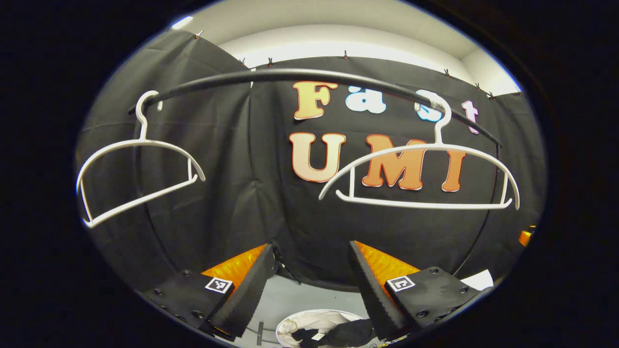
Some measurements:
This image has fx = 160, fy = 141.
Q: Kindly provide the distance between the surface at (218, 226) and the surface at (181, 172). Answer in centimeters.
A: 40.3cm
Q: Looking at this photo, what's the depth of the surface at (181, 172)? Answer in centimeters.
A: 51.7cm
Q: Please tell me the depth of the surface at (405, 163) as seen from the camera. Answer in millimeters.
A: 787mm
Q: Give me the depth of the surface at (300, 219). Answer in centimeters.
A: 108.2cm
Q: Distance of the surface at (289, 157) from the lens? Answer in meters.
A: 1.035m
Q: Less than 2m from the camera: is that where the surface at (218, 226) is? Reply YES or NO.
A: YES
